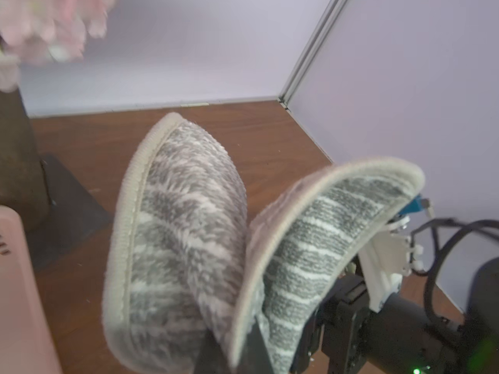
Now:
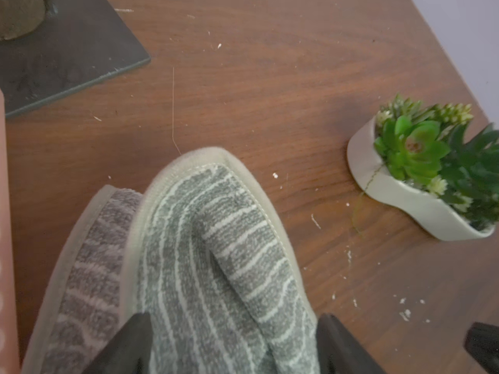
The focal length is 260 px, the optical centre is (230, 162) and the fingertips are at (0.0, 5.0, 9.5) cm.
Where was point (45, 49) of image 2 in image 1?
[48, 230]
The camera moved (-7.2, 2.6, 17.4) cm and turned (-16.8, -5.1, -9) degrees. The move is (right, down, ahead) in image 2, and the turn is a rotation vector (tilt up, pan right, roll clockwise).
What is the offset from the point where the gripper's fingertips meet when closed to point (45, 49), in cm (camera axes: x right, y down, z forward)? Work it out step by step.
In image 1: (48, 230)
Lens distortion: small, but non-square pixels can throw off triangulation
Depth by eye ≈ 20.3 cm
Right of the camera ≈ -14.5 cm
Down from the camera ≈ -8.3 cm
From the fingertips = (right, down, depth) − fingertips = (-14.5, -8.3, 20.3) − (0.0, 5.0, 9.5) = (-14.5, -13.3, 10.8) cm
Between the fingers? no
